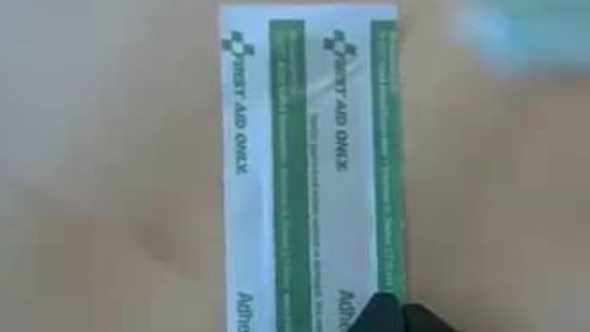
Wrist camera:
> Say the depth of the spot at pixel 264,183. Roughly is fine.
approximately 11 cm
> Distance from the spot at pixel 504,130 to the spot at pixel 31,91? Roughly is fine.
approximately 9 cm
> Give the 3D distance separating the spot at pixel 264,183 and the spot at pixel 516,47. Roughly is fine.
approximately 5 cm
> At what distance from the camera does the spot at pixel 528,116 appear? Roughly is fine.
approximately 10 cm
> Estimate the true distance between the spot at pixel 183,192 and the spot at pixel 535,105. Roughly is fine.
approximately 7 cm
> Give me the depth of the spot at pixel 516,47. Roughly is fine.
approximately 11 cm
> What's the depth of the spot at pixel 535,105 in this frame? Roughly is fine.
approximately 10 cm
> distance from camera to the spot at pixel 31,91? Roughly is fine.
approximately 12 cm
